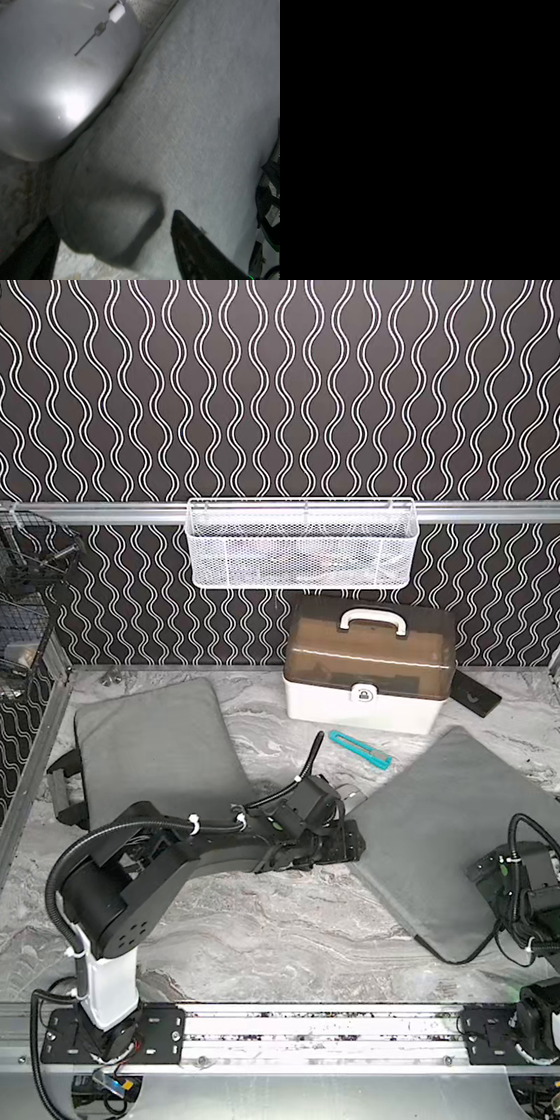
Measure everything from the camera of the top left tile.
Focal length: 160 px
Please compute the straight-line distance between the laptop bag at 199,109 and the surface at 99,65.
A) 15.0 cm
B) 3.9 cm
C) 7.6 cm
C) 7.6 cm

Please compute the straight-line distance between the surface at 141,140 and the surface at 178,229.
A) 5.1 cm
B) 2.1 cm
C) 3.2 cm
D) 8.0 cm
A) 5.1 cm

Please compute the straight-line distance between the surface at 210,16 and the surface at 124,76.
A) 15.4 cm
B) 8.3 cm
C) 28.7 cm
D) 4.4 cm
B) 8.3 cm

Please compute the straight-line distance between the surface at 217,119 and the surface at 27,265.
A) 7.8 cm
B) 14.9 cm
B) 14.9 cm

